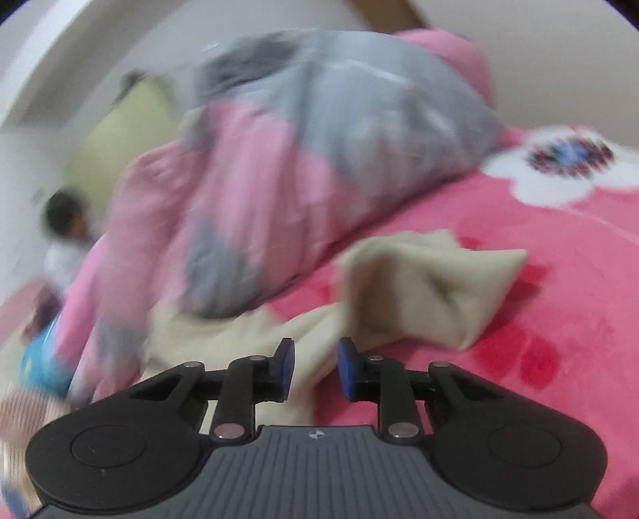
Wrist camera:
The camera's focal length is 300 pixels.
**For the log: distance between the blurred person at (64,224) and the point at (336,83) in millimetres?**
approx. 1172 millimeters

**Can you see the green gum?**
no

